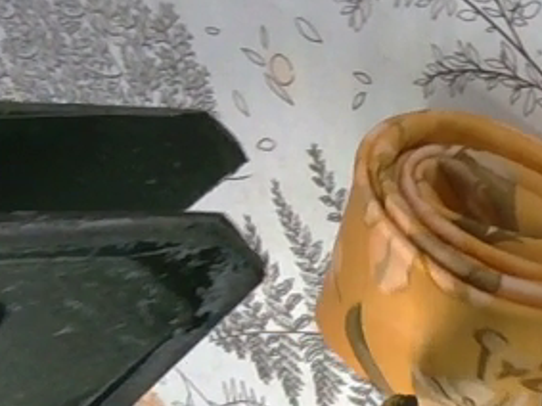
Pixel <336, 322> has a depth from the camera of 154 millimeters.
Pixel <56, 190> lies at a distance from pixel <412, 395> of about 80 millimeters.
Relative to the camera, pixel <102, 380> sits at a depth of 134 millimeters.
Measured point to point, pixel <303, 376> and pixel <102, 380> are 114 millimeters apart.
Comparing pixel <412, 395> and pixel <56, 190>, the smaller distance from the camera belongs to pixel <412, 395>.
